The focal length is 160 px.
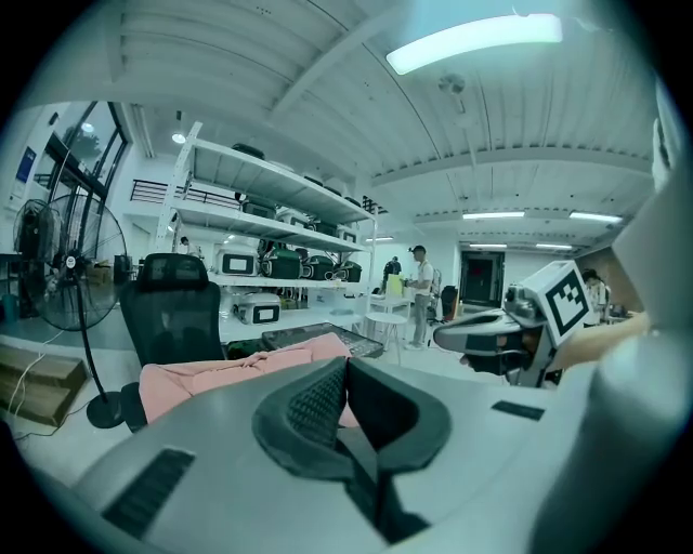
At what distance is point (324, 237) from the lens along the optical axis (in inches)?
56.89

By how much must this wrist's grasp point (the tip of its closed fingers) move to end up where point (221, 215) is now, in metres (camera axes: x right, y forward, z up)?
(-0.786, 0.726, 0.431)

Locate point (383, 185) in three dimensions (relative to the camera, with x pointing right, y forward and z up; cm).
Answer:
(67.1, 271.7, 166.1)

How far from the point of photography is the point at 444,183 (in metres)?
2.480

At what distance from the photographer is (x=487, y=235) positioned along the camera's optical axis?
4.317 m

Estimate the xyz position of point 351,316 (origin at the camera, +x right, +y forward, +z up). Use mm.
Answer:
(54, 1970, -491)

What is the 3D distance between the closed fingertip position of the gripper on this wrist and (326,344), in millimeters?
543

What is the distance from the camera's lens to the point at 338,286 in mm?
1629

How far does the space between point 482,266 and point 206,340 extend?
689.0 cm

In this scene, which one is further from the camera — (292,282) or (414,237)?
(414,237)

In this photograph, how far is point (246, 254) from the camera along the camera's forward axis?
1.147 meters

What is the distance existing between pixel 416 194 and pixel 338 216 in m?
2.108

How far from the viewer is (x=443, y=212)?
12.015 ft

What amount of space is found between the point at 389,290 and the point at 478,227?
13.010ft

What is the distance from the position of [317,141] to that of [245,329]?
7.660 feet

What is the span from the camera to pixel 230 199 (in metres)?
4.234

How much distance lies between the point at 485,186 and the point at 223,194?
7.053 metres

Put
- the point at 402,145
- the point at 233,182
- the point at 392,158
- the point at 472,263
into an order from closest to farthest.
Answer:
the point at 233,182
the point at 402,145
the point at 392,158
the point at 472,263

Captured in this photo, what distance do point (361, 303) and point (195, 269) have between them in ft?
5.668

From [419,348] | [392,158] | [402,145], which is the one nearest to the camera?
[402,145]

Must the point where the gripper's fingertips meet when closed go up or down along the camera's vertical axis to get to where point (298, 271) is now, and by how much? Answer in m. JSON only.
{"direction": "up", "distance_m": 0.103}

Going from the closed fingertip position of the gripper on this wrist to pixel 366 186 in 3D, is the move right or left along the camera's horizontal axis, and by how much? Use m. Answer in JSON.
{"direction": "right", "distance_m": 0.328}

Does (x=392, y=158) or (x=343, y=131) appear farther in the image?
(x=392, y=158)

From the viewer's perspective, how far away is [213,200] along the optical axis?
14.889ft

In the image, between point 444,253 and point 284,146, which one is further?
point 444,253

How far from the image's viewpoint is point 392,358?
2.244m

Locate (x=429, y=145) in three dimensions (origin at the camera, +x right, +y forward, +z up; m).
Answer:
(1.103, 1.707, 1.761)
